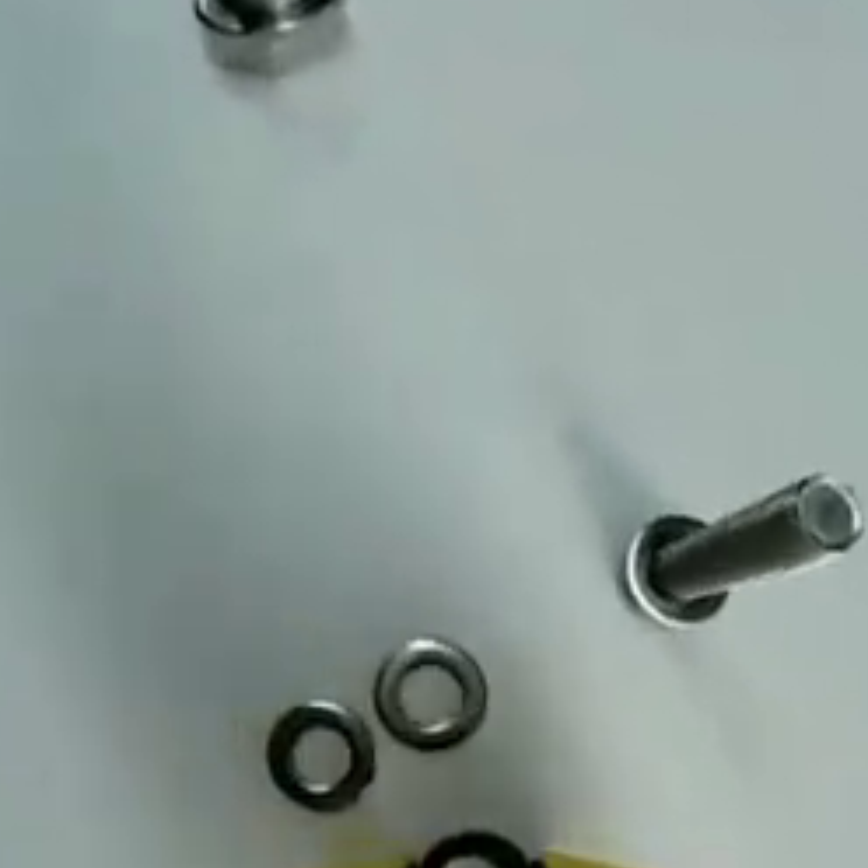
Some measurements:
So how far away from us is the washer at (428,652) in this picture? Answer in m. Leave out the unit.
0.125
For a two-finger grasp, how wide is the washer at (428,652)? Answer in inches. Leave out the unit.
0.7
